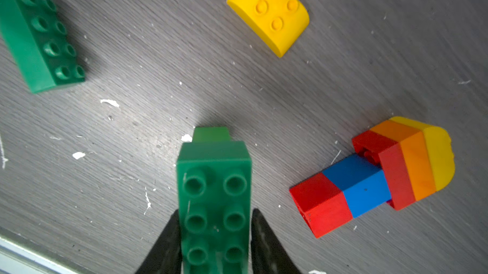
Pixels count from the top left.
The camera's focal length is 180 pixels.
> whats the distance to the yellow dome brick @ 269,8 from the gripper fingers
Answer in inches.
5.2
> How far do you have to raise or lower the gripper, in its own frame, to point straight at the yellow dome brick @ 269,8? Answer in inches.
up: 3.7
